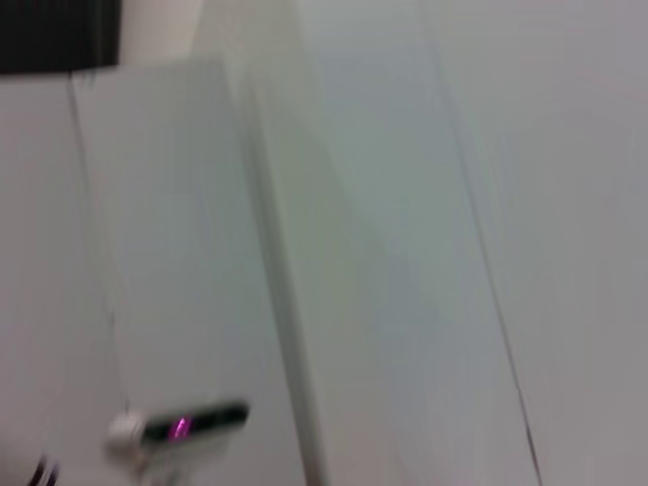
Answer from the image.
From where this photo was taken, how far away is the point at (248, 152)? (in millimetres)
1270 mm
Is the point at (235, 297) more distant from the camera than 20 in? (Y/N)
Y
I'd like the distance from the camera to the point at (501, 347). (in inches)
27.0 in
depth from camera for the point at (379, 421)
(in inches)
39.0 in
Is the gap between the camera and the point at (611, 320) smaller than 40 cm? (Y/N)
N
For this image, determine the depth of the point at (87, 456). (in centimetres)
112.2 cm
